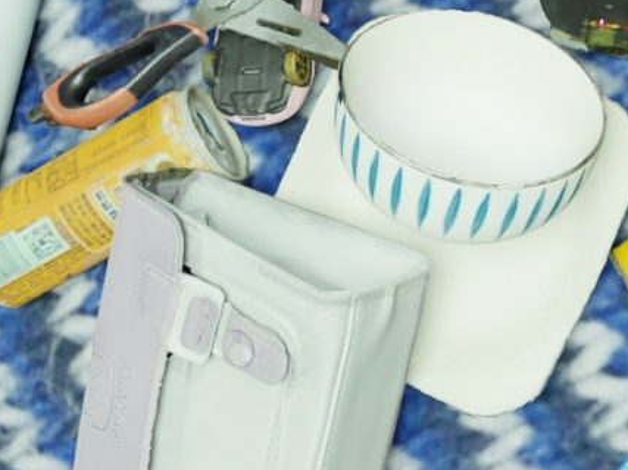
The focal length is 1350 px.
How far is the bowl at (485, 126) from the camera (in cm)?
58.8
